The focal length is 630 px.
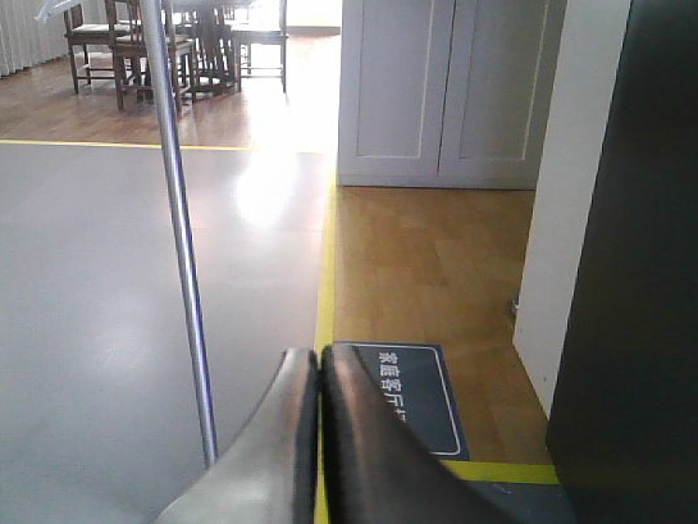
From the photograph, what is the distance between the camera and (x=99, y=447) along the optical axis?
140.8cm

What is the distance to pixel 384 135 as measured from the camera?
293.1cm

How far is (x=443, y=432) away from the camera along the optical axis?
1.50 meters

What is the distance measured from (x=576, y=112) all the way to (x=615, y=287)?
474 mm

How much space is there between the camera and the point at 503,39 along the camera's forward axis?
2.73 metres

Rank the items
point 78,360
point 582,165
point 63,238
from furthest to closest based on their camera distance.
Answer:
point 63,238, point 78,360, point 582,165

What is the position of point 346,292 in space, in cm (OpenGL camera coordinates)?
(-0.9, -10.2, -209.1)

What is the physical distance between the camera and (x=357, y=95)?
112.00 inches

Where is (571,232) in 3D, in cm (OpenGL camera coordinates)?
(49.1, 6.6, -142.0)

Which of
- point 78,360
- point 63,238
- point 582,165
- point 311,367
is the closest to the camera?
point 311,367

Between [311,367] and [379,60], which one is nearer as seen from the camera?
[311,367]

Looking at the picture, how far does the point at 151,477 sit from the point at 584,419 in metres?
0.88

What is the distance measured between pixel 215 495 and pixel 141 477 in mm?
1397

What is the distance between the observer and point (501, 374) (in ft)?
5.60

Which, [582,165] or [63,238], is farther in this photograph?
[63,238]

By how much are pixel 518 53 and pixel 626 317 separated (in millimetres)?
2005

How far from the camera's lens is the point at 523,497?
1.33 meters

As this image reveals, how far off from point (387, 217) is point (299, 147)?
1.07 meters

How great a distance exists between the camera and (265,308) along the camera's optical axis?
196.1cm

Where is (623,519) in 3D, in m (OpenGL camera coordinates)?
(0.441, -0.415, -1.068)

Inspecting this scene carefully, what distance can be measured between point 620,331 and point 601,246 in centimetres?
16.3

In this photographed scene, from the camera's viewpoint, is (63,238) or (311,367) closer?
(311,367)

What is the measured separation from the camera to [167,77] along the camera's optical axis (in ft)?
2.46
